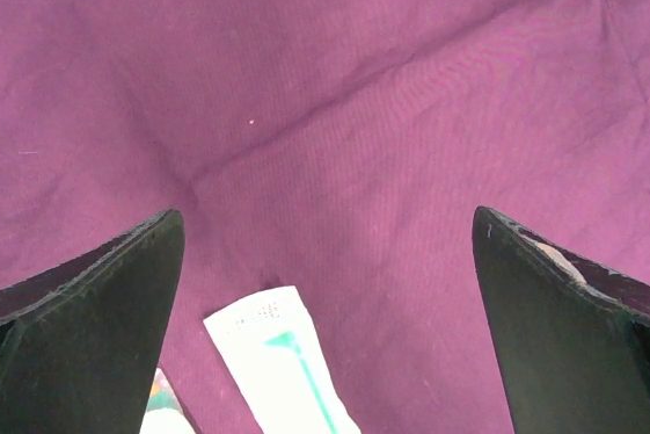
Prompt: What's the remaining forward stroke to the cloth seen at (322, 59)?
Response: I'd say 0.163m.

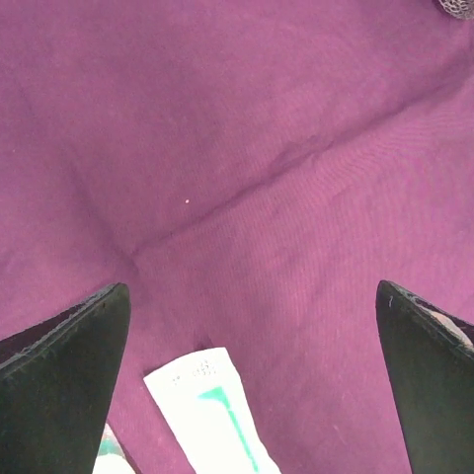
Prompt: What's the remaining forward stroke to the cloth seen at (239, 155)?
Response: I'd say 0.148m.

